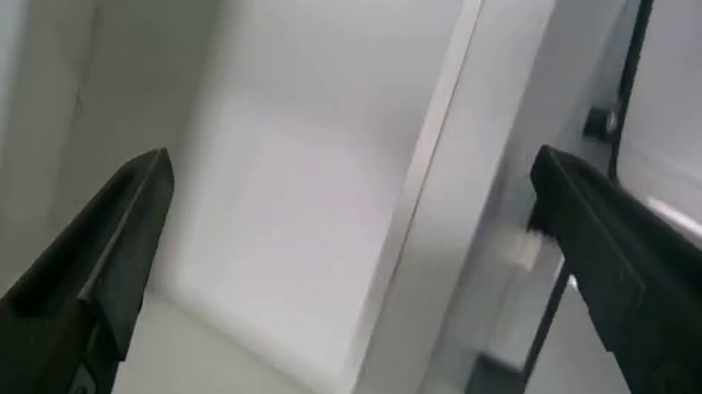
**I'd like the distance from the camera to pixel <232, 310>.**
about 16 in

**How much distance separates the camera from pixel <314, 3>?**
about 14 in

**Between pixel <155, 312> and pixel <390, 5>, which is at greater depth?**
pixel <155, 312>

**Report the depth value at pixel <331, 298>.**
about 14 in

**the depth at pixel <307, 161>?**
about 15 in

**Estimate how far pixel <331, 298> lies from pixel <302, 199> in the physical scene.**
about 3 in

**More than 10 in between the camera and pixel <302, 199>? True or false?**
true

